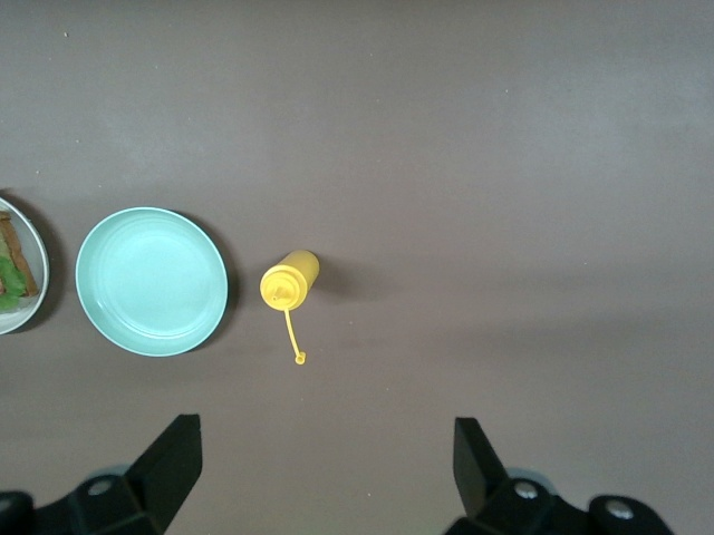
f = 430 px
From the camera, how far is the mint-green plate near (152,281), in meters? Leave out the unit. 0.576
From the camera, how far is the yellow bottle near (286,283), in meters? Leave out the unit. 0.422
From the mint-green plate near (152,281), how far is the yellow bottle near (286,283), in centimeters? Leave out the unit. 25.7
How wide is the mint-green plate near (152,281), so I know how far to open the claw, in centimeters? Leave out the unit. 19.8
